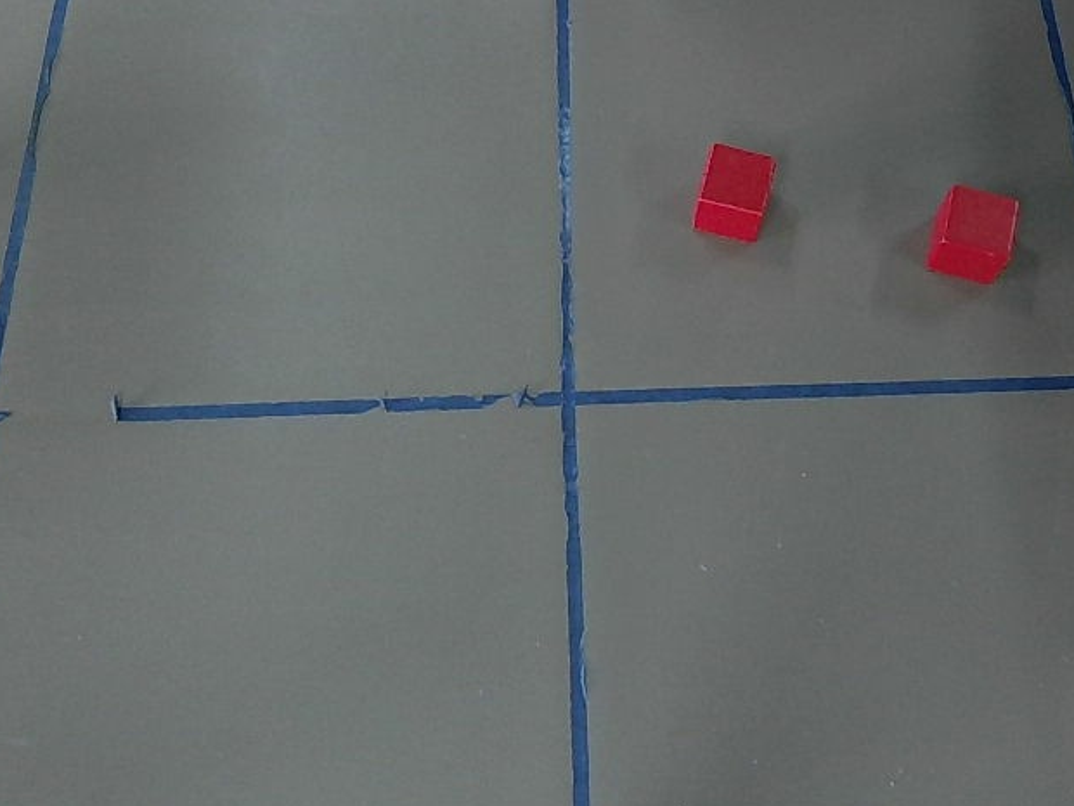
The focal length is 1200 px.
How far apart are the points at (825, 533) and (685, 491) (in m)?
0.10
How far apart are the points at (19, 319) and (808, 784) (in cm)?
62.0
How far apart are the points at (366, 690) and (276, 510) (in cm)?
13.3
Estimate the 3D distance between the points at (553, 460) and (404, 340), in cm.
13.7
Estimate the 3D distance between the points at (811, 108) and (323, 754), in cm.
57.2
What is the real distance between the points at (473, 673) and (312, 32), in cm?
50.7
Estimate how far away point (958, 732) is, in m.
0.75
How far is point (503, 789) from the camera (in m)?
0.73
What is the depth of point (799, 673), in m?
0.77
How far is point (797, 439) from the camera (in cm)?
82.9
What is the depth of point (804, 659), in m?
0.77
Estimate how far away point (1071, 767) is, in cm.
75.2
